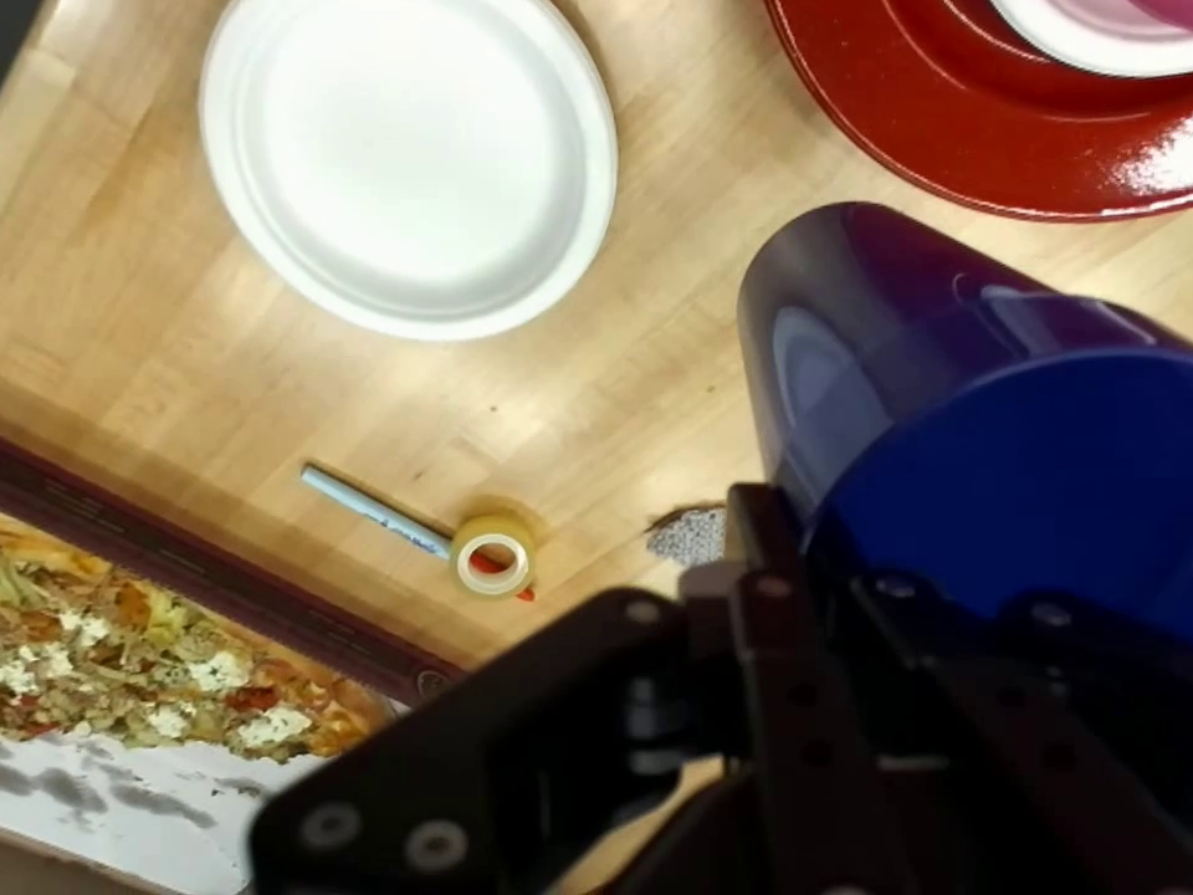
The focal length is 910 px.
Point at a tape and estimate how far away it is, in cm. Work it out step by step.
Pixel: (492, 523)
Endpoints: (491, 516), (491, 596)
Size in pixels = 596 - 516 = 80 px
Real size ≈ 4.4 cm
Depth = focal length * real size / size in pixels = 910 * 4.4 / 80 = 50.1 cm
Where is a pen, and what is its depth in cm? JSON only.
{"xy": [374, 510], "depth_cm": 47.2}
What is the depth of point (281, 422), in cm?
44.7
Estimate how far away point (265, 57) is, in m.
0.321
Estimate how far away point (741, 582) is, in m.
0.129
